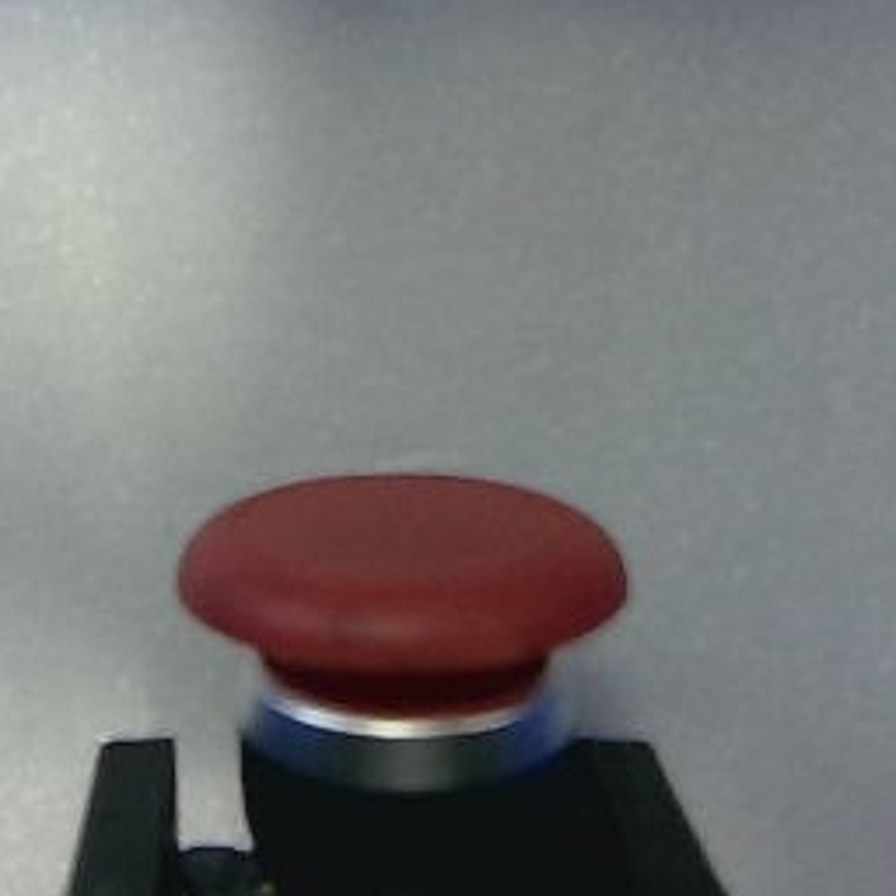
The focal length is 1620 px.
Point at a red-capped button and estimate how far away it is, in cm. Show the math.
Pixel: (390, 593)
Edges: (183, 595), (624, 595)
Size in pixels = 624 - 183 = 441 px
Actual size: about 3.8 cm
Depth = focal length * actual size / size in pixels = 1620 * 3.8 / 441 = 14.0 cm
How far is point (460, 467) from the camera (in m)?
0.172
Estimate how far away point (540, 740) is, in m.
0.133
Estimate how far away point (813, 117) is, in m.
0.167
